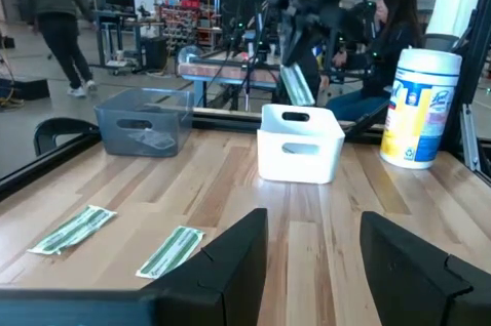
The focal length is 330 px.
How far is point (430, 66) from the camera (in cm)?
57.3
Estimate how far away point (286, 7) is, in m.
0.511
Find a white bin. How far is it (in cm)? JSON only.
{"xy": [287, 153], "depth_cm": 51.8}
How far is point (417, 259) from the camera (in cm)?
7.3
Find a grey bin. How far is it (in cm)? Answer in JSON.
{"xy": [146, 115], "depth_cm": 53.7}
